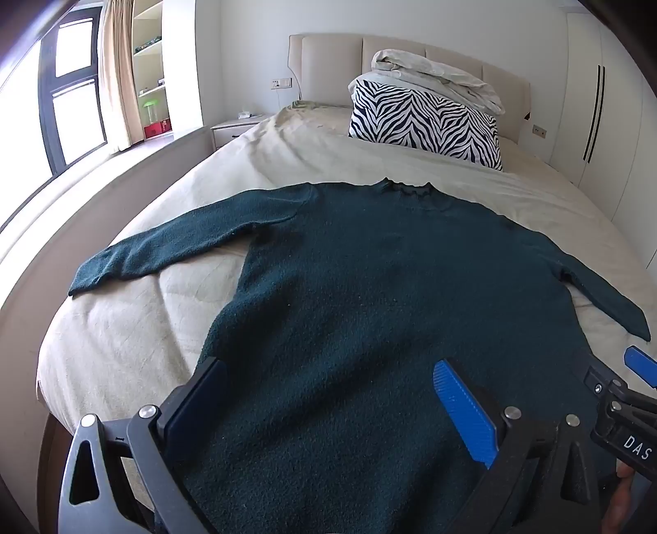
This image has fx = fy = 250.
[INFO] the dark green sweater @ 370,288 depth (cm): 25
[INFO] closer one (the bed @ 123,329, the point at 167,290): bed @ 123,329
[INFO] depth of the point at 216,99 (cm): 134
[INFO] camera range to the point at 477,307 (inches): 9
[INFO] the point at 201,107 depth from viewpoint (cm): 123
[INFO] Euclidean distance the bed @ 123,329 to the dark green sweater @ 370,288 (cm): 27
